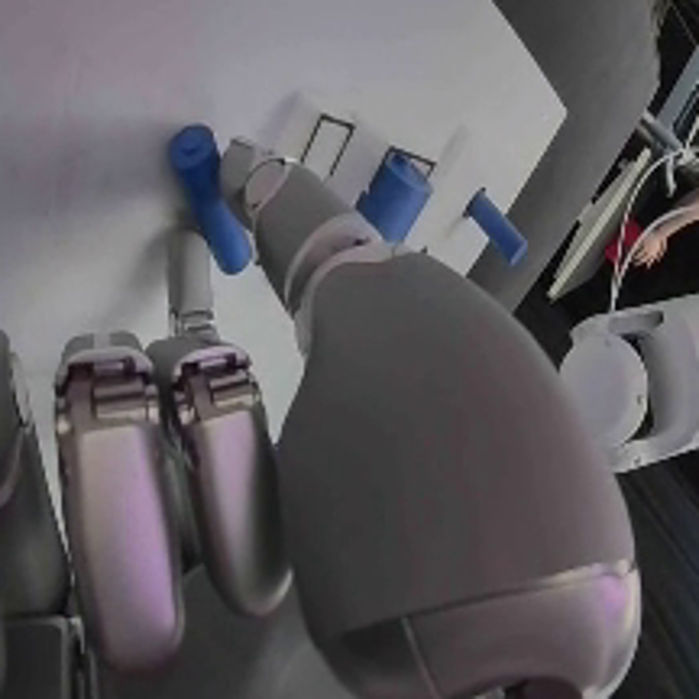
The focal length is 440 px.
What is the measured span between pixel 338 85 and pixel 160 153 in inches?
2.60

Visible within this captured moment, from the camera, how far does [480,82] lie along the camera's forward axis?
199 mm

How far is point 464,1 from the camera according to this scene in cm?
15.4

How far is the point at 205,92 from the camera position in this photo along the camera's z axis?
11.0 cm

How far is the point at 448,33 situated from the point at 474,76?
0.037 metres

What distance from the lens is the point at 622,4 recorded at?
0.265m

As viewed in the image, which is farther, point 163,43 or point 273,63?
point 273,63

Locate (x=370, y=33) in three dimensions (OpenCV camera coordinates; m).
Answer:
(0.009, -0.088, 0.135)

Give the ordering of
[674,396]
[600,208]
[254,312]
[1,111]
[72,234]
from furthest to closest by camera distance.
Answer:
[600,208], [674,396], [254,312], [72,234], [1,111]

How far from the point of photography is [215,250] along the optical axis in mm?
136

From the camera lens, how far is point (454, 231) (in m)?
0.290

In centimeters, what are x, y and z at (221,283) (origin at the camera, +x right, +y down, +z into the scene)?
(-5.1, -2.1, 16.9)

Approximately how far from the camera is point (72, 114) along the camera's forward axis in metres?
0.088

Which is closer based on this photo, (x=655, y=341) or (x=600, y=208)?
(x=655, y=341)

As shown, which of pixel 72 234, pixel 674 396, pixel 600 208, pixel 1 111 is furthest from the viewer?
pixel 600 208

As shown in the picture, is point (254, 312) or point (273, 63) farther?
point (254, 312)

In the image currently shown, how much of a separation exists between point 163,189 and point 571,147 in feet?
1.259

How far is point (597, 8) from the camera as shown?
238 millimetres

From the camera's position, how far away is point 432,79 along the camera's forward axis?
172 mm

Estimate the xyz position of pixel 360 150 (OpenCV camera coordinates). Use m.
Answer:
(0.005, -0.065, 0.170)

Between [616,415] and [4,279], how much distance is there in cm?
38.3

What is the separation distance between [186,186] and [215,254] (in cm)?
2.4

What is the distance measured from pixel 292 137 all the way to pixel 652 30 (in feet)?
1.476
